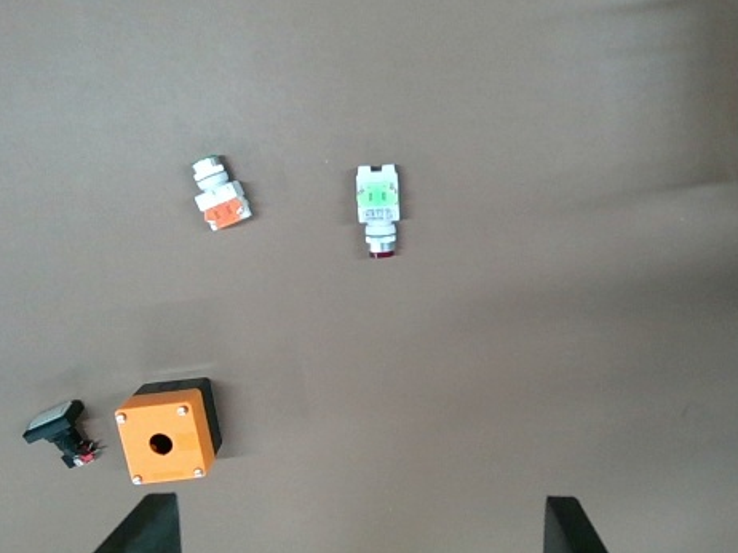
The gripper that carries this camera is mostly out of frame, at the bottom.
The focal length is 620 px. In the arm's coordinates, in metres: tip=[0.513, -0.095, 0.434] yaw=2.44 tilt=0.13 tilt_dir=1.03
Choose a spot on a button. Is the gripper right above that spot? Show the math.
Button: pixel (380, 206)
Spot straight below the gripper: (380, 266)
Gap right in the picture ≈ 0.002 m
Gap up in the picture ≈ 0.058 m
Picture right, in the arm's axes = (cos(yaw), sin(yaw)) = (cos(2.44), sin(2.44)) = (-0.764, 0.645)
Picture up, in the arm's axes = (-sin(yaw), cos(yaw)) = (-0.645, -0.764)
Move = gap right × picture right + gap up × picture up = 0.002 × (-0.764, 0.645) + 0.058 × (-0.645, -0.764) = (-0.039, -0.043) m
New position = tip + move = (0.513, -0.095) + (-0.039, -0.043) = (0.474, -0.138) m
Length of the move = √((-0.039)² + (-0.043)²) = 0.058 m
Lined up (within 0.02 m)? 0.058 ≥ 0.02, so no
